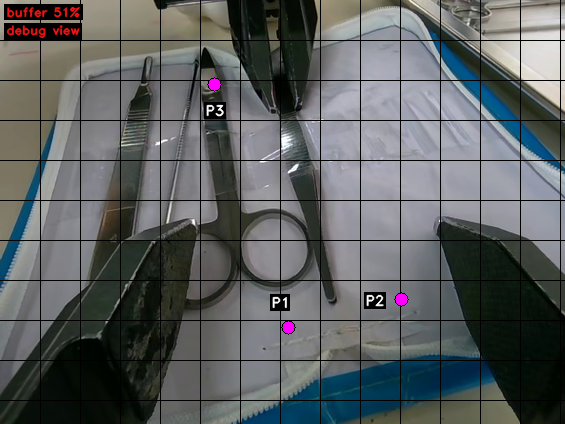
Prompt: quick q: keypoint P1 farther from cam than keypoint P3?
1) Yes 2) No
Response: 2) No

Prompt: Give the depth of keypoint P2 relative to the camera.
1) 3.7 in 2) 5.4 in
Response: 1) 3.7 in

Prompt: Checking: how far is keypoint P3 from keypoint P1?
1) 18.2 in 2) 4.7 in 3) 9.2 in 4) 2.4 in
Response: 2) 4.7 in

